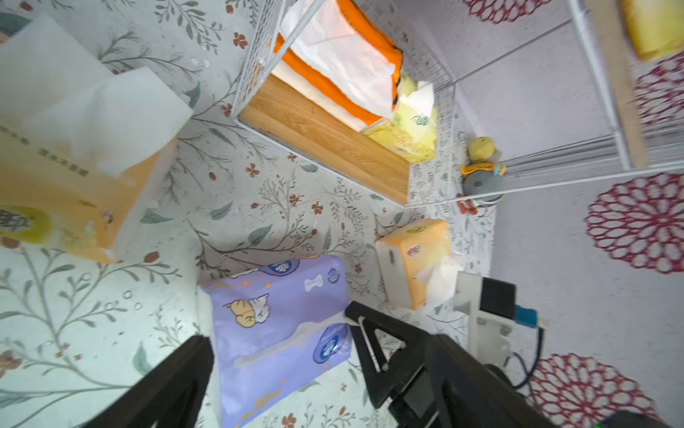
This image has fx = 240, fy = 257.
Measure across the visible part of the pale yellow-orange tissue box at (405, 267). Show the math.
Real size ~ 9.9 cm
Edges: (381, 273), (442, 259)
Size in the image = sqrt((442 - 381)**2 + (273 - 259)**2) = 63 px
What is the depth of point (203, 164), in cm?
23.5
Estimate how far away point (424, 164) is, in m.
0.475
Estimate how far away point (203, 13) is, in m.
0.246
